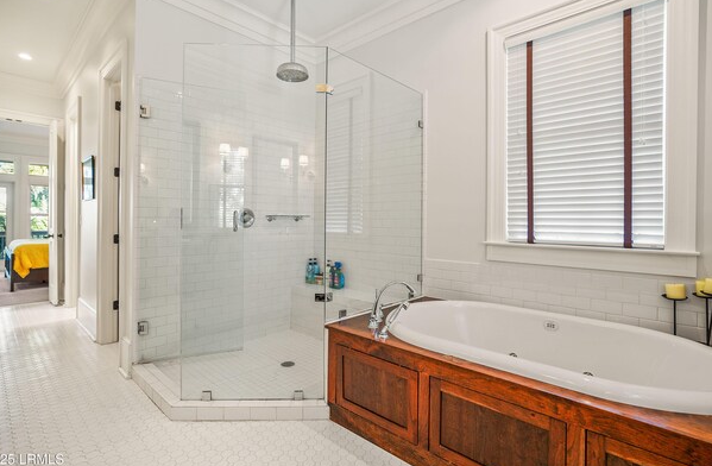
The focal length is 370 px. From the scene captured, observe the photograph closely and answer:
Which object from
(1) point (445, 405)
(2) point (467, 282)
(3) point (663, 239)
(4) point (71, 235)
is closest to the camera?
(1) point (445, 405)

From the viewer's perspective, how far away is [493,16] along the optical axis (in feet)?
8.58

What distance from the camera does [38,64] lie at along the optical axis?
442 cm

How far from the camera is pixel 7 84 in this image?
15.2ft

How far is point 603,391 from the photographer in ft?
4.31

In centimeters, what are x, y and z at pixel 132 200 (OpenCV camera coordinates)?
(-167, -24, 277)

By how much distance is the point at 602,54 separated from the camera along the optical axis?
88.0 inches

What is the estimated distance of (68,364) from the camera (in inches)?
115

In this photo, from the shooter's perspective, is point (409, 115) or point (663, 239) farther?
point (409, 115)

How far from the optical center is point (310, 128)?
2691 mm

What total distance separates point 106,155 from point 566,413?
3.74m

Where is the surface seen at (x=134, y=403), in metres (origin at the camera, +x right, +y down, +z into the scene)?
(-1.38, 1.07, 2.32)

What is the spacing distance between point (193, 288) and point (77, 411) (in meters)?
0.94

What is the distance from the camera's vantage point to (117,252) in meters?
3.33

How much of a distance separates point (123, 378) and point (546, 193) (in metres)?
3.22

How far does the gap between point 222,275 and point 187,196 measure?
619 millimetres

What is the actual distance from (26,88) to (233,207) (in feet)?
14.2

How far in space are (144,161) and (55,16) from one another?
77.1 inches

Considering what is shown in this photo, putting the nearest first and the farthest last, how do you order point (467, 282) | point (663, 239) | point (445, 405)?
point (445, 405)
point (663, 239)
point (467, 282)

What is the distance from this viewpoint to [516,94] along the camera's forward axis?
2558 millimetres

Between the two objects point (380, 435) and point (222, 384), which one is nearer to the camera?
point (380, 435)

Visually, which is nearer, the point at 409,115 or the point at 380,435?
the point at 380,435

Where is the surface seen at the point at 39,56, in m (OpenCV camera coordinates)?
(-3.59, -2.01, 4.21)
